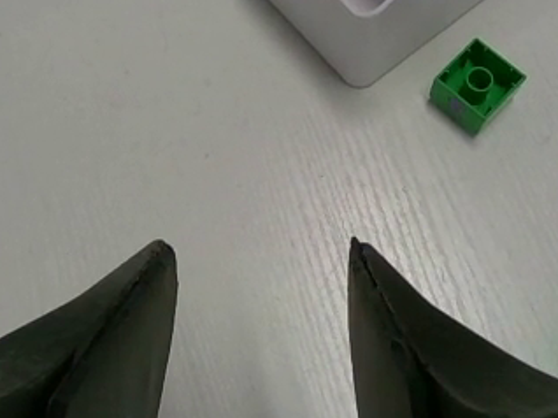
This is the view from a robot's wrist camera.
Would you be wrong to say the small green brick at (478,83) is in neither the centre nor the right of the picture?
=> Yes.
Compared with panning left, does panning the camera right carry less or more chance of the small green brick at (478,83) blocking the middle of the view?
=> More.
